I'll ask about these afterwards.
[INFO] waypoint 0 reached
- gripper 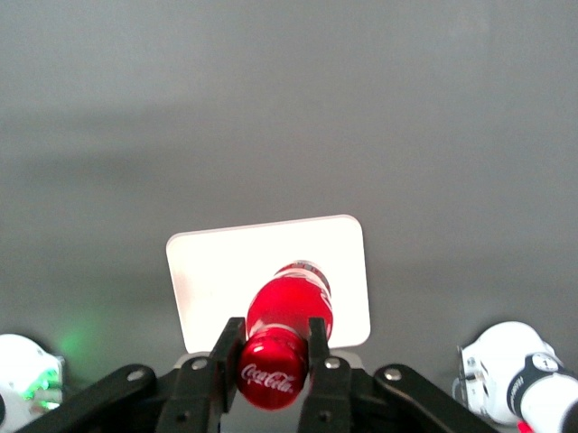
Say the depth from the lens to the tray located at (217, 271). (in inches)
26.9
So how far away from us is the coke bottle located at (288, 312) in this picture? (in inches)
6.3
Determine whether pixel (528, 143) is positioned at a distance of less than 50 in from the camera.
yes
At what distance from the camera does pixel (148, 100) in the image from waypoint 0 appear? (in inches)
23.7
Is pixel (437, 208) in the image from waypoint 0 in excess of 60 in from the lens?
no
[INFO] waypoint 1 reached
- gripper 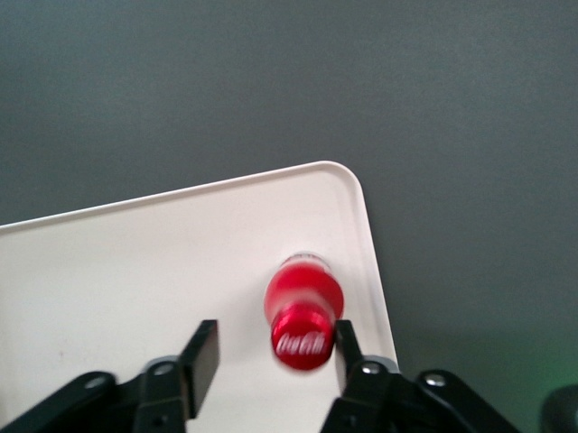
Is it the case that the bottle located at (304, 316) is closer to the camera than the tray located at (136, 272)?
yes
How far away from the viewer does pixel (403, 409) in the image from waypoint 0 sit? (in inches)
3.5
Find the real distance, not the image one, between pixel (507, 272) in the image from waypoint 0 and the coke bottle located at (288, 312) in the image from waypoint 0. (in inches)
27.2
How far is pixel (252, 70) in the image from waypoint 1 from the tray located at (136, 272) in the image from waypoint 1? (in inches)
8.7
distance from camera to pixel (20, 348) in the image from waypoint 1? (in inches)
12.8
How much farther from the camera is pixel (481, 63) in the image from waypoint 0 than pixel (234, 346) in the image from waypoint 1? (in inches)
10.4
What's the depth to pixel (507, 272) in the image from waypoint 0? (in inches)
27.3
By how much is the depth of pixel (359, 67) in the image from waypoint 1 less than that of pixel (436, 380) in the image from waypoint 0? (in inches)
16.7
